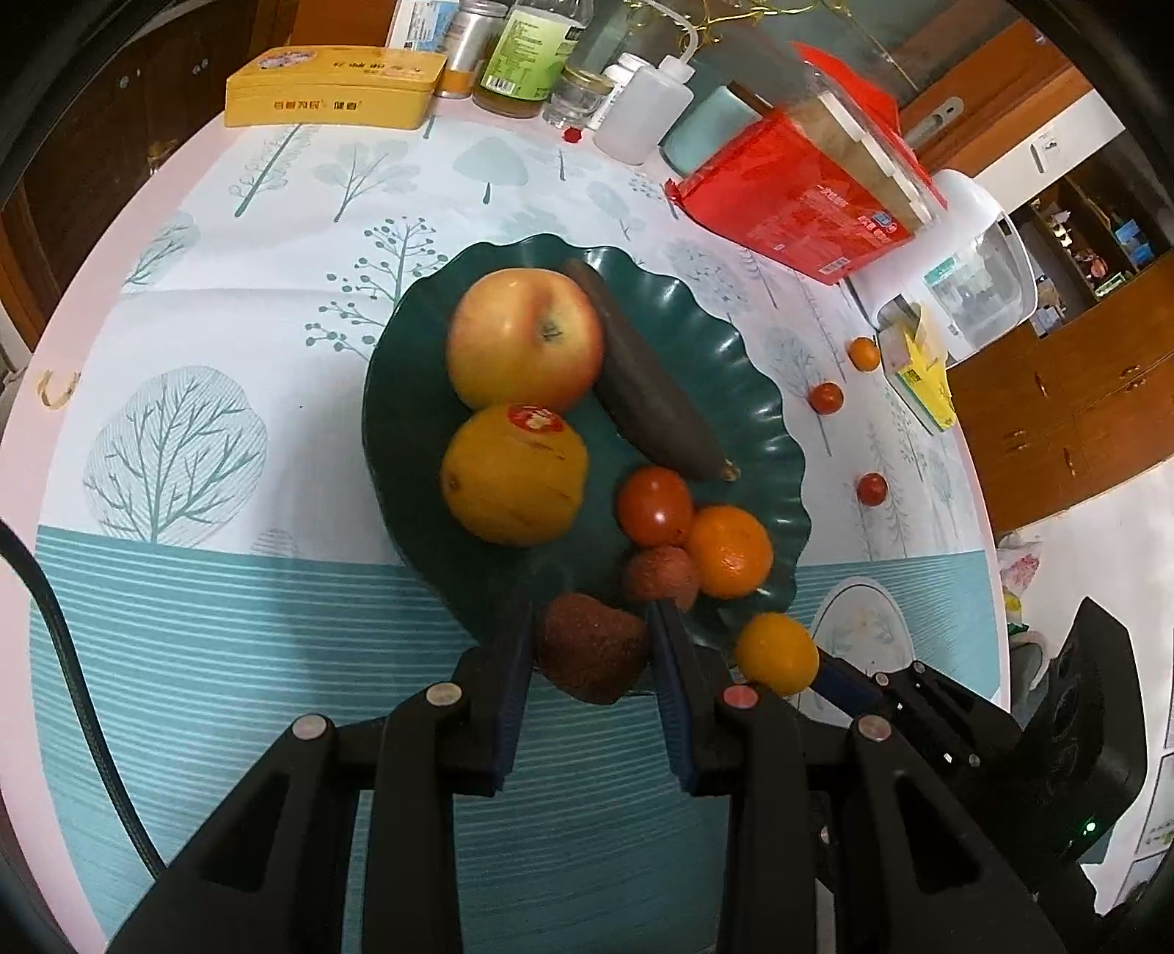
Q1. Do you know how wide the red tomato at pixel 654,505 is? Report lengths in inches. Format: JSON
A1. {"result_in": 1.4}

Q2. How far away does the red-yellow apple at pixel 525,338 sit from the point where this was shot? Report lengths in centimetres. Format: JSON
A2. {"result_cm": 15.6}

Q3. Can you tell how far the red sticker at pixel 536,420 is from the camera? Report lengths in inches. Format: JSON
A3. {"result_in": 5.9}

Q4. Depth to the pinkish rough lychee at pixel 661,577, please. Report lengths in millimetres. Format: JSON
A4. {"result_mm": 176}

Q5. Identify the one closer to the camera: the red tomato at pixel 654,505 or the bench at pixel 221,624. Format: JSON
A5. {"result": "bench"}

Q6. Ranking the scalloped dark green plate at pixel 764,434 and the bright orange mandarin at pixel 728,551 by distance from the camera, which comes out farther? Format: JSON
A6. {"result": "scalloped dark green plate"}

